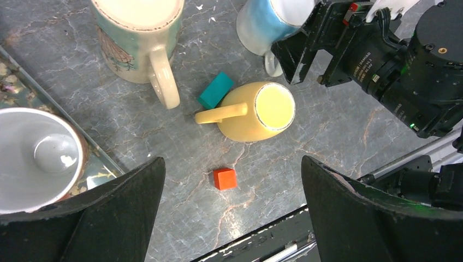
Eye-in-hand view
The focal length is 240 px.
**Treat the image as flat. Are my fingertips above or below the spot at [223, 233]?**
Above.

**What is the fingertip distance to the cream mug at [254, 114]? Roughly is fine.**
~5 inches.

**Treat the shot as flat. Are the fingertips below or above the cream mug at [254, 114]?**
Below.

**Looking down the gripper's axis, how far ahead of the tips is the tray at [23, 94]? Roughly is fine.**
~5 inches.

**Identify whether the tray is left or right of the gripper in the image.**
Left.

